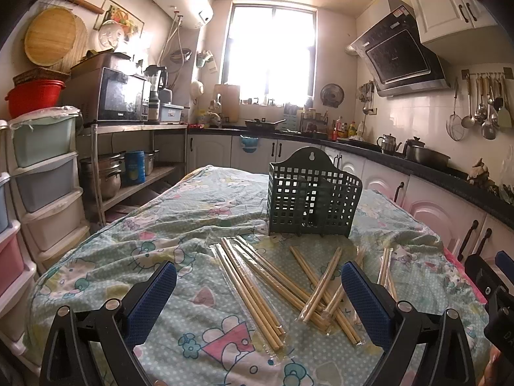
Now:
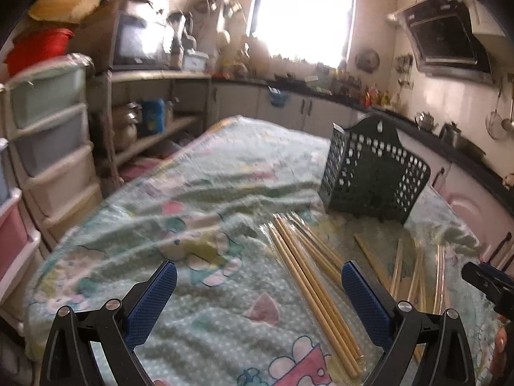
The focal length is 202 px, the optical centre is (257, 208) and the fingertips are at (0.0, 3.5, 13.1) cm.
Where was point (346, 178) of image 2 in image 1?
[281, 204]
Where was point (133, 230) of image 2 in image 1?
[117, 249]
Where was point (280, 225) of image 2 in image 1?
[225, 244]
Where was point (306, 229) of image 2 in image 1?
[246, 245]
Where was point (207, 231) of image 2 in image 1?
[169, 248]
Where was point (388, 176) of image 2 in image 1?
[325, 197]
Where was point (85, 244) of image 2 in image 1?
[82, 257]
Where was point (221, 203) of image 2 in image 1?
[183, 232]
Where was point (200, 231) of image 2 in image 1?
[164, 249]
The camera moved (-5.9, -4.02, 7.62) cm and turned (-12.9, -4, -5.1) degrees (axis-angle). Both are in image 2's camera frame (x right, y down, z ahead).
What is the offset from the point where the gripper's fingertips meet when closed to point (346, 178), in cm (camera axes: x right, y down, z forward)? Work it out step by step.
Same point in image 1: (281, 204)
Lens distortion: too large to triangulate
Estimated depth ≈ 26.6 cm
Right of the camera ≈ 12.6 cm
Down from the camera ≈ -4.3 cm
Offset = (right, down, depth) - fingertips = (12.6, -4.3, 26.6) - (0.0, 3.5, 13.1) = (12.6, -7.8, 13.5) cm
Between the fingers? no
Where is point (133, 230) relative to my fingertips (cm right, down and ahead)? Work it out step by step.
Same point in image 1: (117, 249)
Lens distortion: too large to triangulate
Estimated depth ≈ 19.7 cm
Right of the camera ≈ -14.0 cm
Down from the camera ≈ 2.5 cm
Offset = (right, down, depth) - fingertips = (-14.0, 2.5, 19.7) - (0.0, 3.5, 13.1) = (-14.0, -1.0, 6.6) cm
Between the fingers? no
